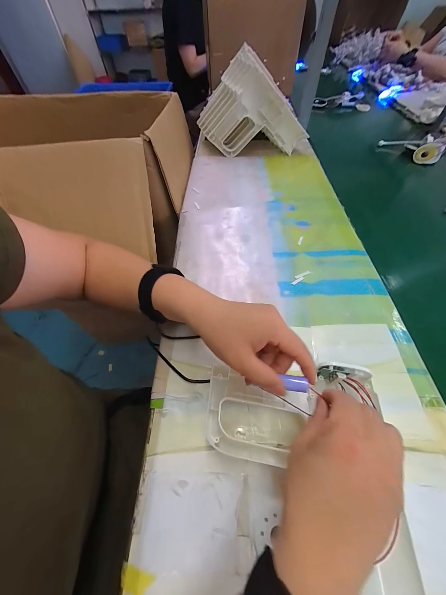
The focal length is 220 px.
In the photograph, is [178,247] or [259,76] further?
[259,76]

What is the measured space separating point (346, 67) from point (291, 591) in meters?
2.060

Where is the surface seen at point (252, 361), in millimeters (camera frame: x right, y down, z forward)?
(26, 56, 190)

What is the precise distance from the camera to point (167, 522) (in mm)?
209

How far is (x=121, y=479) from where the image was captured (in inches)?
10.58

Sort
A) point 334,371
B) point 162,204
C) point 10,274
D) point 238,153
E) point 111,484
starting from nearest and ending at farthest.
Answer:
point 10,274 → point 334,371 → point 111,484 → point 162,204 → point 238,153

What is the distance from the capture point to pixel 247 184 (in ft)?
1.767

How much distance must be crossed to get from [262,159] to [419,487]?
702mm

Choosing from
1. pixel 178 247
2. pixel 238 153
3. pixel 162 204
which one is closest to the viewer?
pixel 178 247

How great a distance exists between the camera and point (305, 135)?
585mm

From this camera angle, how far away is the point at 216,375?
0.849ft

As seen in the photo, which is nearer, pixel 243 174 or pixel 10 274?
pixel 10 274

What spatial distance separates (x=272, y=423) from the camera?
0.822 ft

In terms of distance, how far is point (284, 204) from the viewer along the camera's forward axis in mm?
482

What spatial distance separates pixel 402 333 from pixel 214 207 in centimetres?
41.7

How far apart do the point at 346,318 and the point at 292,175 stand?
0.414m

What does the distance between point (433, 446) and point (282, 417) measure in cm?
15.7

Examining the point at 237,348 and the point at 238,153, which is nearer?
the point at 237,348

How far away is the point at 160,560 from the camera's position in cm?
19.4

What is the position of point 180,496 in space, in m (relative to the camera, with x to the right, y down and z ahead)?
(-0.043, 0.199, 0.219)

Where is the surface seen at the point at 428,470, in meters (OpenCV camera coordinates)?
(0.208, 0.174, 0.221)

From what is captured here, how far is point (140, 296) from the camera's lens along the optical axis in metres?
0.256

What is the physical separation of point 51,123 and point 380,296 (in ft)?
3.207
